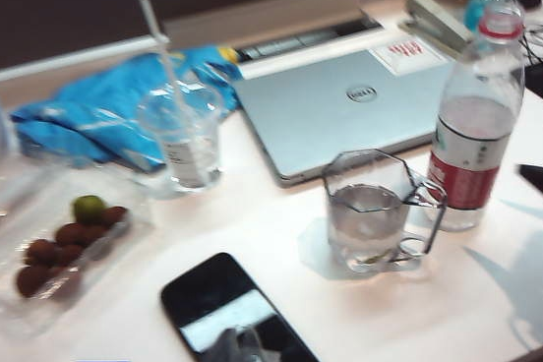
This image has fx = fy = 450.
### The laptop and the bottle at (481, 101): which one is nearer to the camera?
the bottle

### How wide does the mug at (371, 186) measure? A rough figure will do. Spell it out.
ten centimetres

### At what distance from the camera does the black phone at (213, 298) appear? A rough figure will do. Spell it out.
forty-two centimetres

